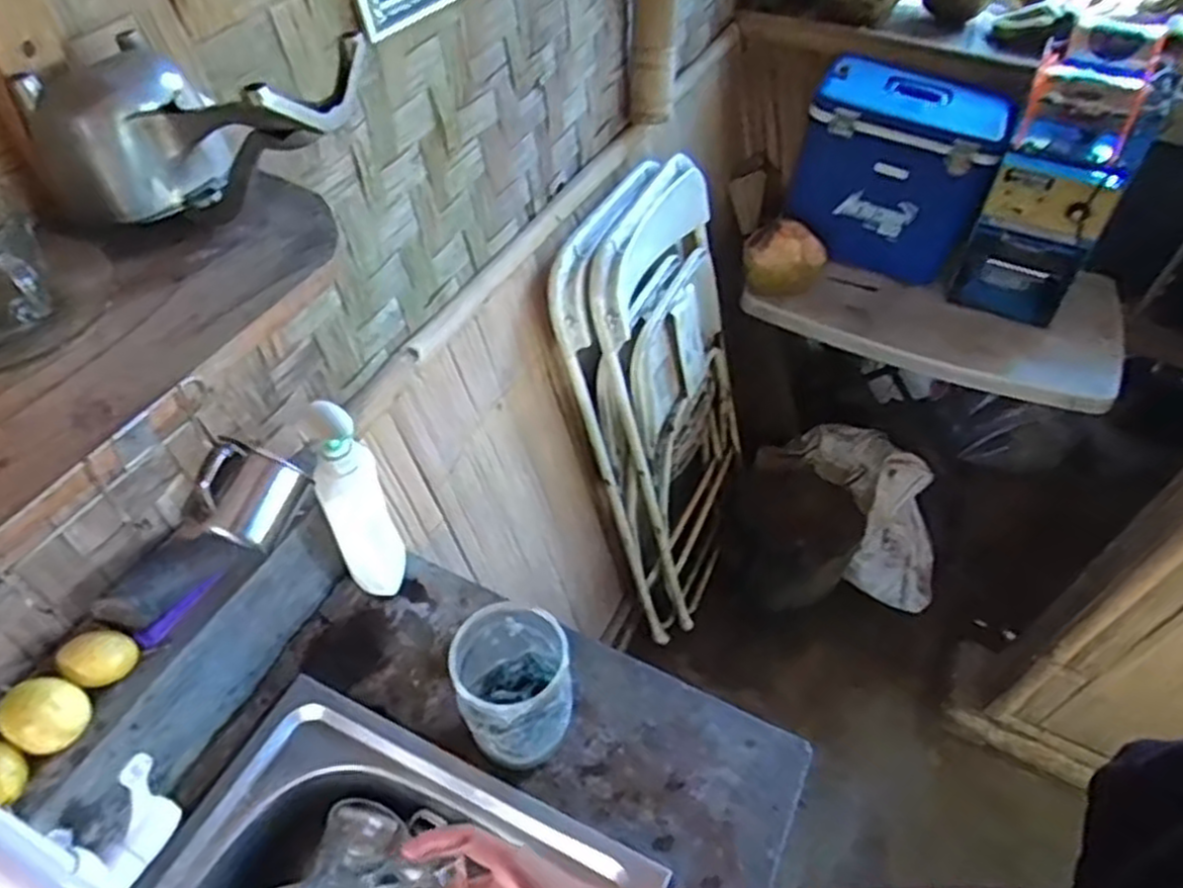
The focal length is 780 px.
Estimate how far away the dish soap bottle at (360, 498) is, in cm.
77.1
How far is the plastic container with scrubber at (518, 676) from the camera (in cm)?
70.3
